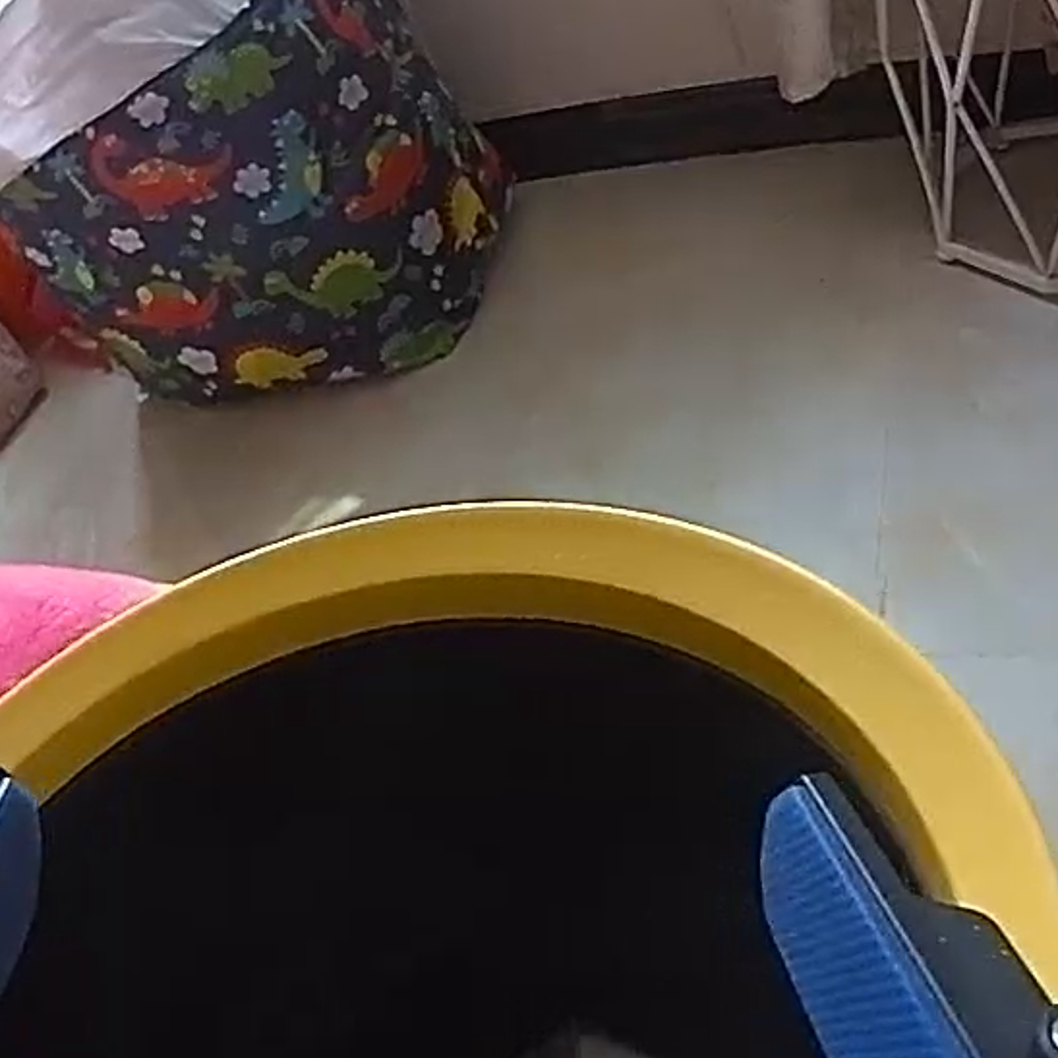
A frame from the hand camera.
Which thirds line could the dinosaur-print hamper reach without crossing the centre of the frame: right or left?
left
To tow the dinosaur-print hamper further from the centre of the photo, which side of it should the rope be tied to, left or right?
left
